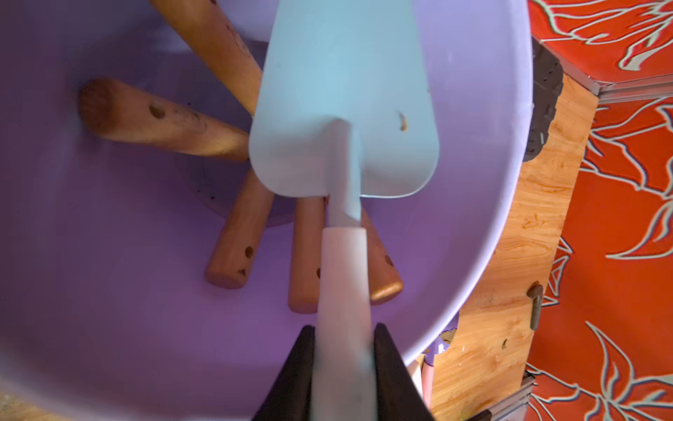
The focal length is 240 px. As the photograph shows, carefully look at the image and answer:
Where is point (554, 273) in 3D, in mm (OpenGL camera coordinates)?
(590, -180, -649)

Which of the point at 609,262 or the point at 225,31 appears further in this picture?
the point at 609,262

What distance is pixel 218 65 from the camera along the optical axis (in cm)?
11.6

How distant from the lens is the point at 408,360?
115 millimetres

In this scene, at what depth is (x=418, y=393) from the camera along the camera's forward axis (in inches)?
2.54

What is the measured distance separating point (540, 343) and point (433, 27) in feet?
2.890

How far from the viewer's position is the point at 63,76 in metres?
0.082

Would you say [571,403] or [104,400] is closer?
[104,400]

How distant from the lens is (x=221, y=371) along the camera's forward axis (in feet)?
0.299

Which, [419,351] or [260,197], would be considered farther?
[260,197]

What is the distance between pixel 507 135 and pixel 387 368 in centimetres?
12.2

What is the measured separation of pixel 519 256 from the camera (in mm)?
504

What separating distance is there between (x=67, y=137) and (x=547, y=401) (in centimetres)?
103.1

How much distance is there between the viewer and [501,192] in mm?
128

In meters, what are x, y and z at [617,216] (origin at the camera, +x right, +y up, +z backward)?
(0.650, -0.028, -0.552)

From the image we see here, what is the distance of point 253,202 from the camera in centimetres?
14.8

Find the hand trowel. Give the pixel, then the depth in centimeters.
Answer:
(343,108), 10.6 centimeters

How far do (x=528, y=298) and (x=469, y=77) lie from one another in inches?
24.83
